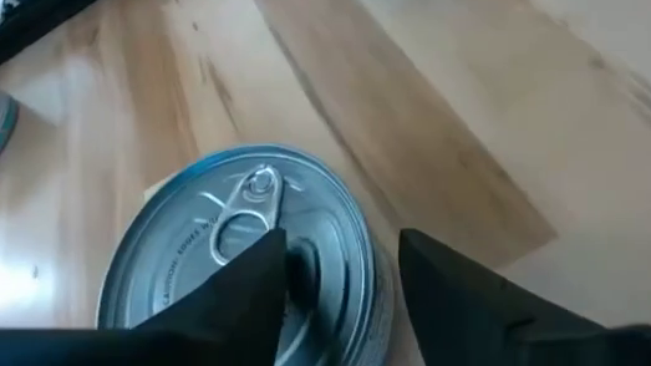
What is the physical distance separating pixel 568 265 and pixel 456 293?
58 mm

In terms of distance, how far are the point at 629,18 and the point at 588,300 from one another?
0.101 m

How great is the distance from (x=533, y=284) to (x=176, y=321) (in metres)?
0.098

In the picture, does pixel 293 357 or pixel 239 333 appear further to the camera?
pixel 293 357

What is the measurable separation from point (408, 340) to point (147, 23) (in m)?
0.245

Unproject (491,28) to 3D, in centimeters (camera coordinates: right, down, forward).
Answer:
(6.5, -6.1, 16.0)

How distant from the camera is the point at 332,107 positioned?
16.9 cm

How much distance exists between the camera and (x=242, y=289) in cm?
7.0

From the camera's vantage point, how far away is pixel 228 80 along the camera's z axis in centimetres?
20.0

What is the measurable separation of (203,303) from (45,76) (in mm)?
285

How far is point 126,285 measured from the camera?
123mm

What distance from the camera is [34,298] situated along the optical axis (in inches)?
6.99

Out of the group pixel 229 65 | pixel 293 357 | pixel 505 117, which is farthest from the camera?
pixel 229 65

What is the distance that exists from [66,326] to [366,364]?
5.28 inches

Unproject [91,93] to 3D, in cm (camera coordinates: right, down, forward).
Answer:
(-14.3, -5.4, 23.9)

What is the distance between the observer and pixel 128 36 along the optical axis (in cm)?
25.4

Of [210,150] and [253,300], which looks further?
[210,150]

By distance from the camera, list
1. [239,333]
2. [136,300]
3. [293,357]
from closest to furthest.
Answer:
[239,333]
[293,357]
[136,300]

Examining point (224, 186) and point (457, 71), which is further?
point (457, 71)

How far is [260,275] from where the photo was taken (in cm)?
7.6

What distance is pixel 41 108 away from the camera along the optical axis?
0.828 ft

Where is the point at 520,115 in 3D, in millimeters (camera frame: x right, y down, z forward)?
(66, -23, 139)

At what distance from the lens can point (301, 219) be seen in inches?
4.50
